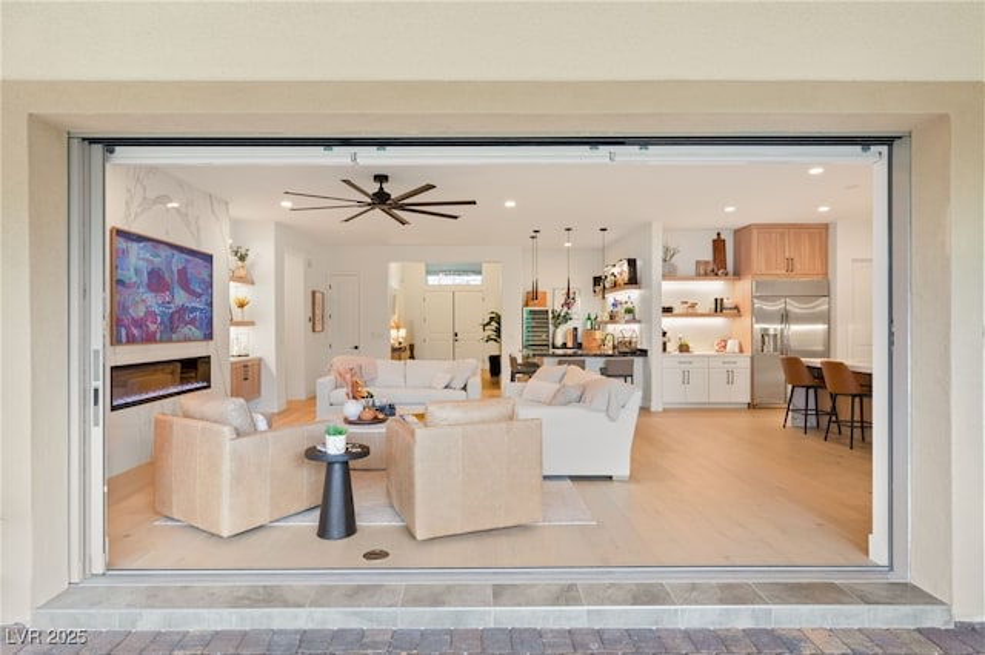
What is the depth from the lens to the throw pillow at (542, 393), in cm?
571.7
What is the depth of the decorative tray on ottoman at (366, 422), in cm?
500.6
